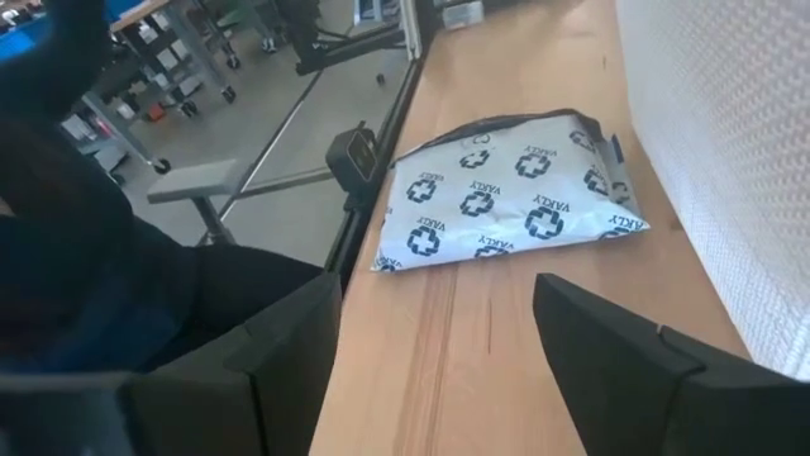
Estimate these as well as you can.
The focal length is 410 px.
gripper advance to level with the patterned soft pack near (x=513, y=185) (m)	0.182
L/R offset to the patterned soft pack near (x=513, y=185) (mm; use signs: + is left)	-67
